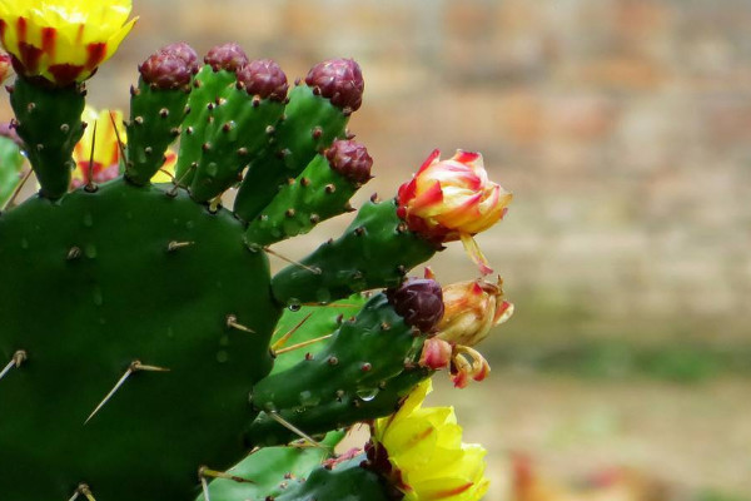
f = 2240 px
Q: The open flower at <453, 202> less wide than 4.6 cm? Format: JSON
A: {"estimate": true}
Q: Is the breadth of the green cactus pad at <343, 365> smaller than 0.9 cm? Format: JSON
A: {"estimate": false}
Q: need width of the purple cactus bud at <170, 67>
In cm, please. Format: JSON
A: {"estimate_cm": 1.6}
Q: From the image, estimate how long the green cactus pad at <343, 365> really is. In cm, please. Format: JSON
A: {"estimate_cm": 5.4}
